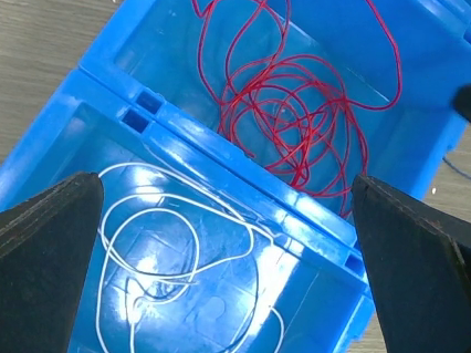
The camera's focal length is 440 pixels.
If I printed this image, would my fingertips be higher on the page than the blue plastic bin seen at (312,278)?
yes
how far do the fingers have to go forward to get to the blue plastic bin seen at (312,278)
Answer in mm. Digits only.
46
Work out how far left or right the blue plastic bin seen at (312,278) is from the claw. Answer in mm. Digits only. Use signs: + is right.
63
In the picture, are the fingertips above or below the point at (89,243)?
above
